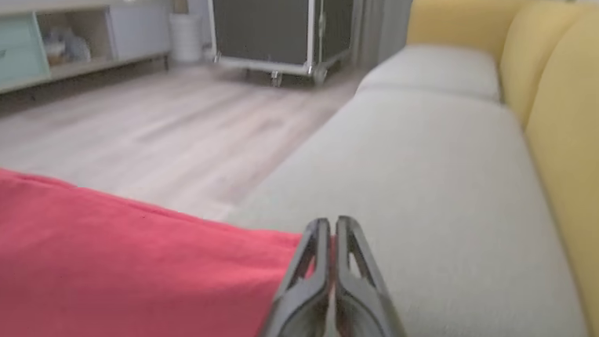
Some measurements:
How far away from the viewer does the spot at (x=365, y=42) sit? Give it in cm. Somewhere near 341.4 cm.
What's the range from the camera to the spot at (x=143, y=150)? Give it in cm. Its depth is about 173.3 cm.
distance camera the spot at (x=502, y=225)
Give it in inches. Close to 23.8 in.
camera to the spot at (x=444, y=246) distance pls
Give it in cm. Estimated at 54.6 cm.
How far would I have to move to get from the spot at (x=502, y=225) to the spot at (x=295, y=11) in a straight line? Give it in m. That's roughly 2.124 m.
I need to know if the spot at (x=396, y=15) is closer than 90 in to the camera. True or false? False.
